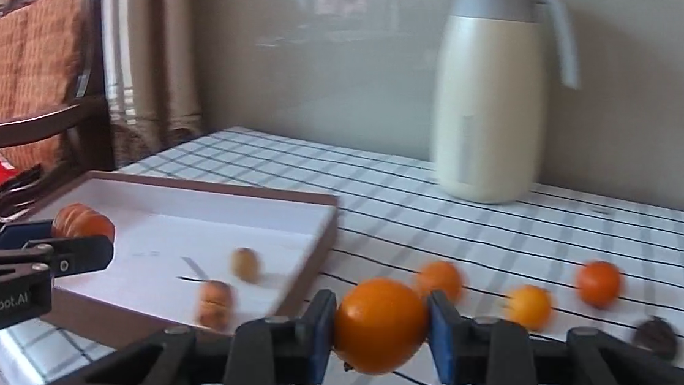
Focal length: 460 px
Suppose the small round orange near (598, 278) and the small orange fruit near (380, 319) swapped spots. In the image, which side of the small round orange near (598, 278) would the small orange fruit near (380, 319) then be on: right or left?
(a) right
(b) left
(a) right

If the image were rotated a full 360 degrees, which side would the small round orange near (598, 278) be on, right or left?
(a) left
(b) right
(b) right

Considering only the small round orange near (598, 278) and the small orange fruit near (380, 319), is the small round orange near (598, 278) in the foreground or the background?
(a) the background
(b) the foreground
(a) the background

